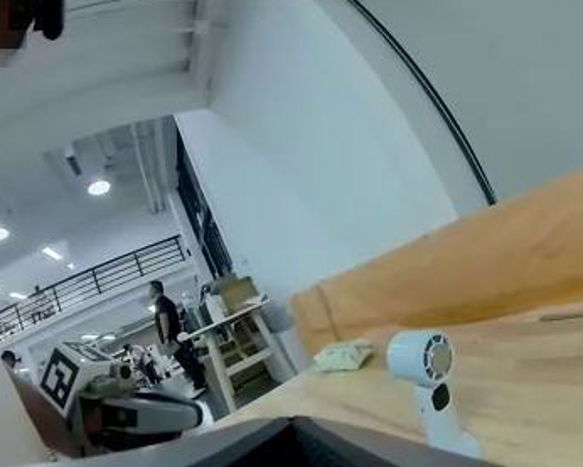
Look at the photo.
Which is the closer of the two, pixel 364,324 or pixel 162,159?
=> pixel 364,324
Tell me by how much pixel 339,410 is farther from the camera than pixel 518,390. Give it in feet.
=> 0.6ft
What is the direct line distance between pixel 133,248 and pixel 364,324 in feet?
=> 21.6ft
